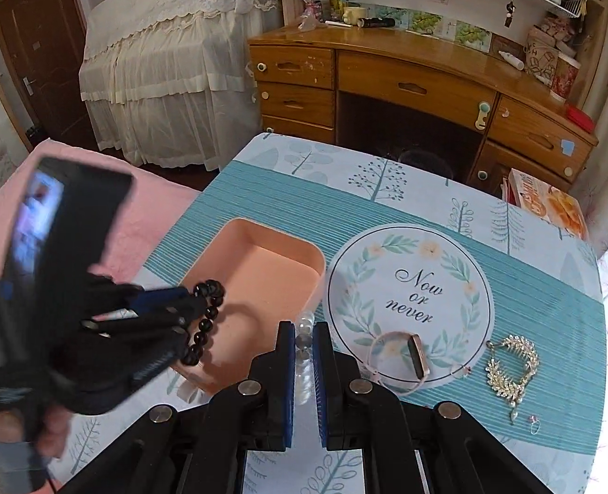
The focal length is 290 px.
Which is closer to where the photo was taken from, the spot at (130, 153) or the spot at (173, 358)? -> The spot at (173, 358).
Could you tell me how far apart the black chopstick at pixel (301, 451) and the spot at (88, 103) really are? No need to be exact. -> I can't find the black chopstick in this picture.
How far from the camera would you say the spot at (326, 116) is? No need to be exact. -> 39 inches.
